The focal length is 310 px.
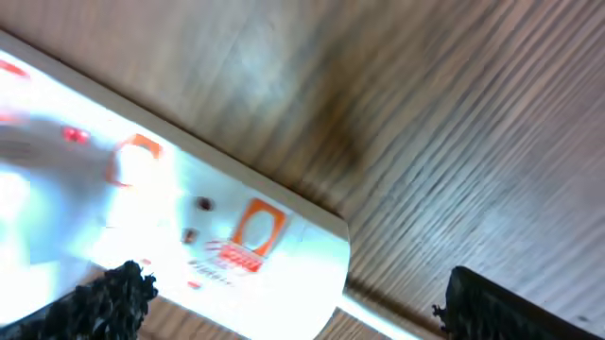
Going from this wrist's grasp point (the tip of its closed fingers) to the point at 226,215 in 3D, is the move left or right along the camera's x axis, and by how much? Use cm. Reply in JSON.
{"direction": "left", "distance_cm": 2.9}

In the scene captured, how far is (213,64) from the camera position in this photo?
0.410 feet

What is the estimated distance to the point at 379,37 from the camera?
11.7 cm

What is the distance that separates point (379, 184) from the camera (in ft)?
0.450

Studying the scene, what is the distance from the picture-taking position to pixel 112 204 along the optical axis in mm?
119

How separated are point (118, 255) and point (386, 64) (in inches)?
5.37

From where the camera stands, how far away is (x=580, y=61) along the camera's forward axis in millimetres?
115

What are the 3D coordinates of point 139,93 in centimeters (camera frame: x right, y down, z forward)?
(-6.9, -3.2, 13.1)

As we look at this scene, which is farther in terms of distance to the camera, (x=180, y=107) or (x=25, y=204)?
(x=180, y=107)

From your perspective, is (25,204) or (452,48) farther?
(452,48)

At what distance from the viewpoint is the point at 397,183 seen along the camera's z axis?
13.6 centimetres

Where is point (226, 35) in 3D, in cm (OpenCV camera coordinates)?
(-2.9, -5.3, 12.1)

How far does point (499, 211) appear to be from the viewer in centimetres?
13.7

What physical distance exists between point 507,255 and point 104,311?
6.42 inches

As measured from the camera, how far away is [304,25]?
4.65 inches

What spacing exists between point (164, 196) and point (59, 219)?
33 mm

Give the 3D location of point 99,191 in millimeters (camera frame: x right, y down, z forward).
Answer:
(-73, 8, 111)

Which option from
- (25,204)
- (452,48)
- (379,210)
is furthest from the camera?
(379,210)

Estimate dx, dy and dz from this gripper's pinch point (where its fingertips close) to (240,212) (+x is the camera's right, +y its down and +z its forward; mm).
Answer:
(-23, -18, 27)

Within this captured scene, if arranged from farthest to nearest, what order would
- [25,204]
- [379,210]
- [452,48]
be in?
1. [379,210]
2. [452,48]
3. [25,204]

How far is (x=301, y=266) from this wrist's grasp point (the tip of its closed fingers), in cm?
3.0

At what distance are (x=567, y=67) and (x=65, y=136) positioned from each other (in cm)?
19.1

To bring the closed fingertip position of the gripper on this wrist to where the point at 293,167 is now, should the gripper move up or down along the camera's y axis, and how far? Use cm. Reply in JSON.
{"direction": "up", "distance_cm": 3.5}

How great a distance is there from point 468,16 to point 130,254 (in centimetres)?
16.4

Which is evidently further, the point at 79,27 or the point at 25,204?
the point at 79,27

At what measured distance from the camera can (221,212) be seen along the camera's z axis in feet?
0.396

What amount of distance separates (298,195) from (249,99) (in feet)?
0.154
